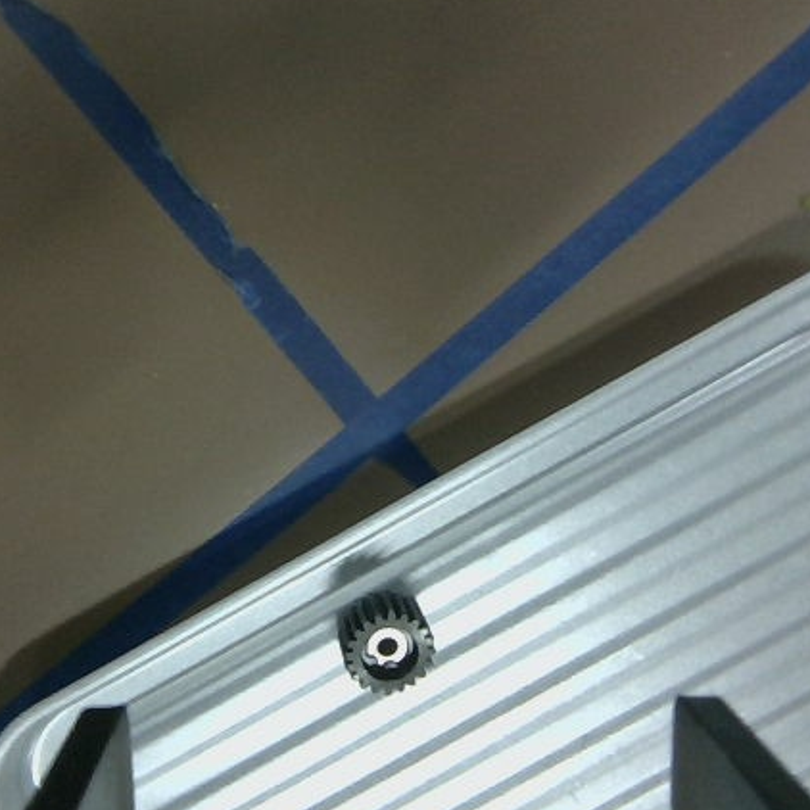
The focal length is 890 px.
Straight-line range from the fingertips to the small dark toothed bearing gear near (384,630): 2.0 inches.
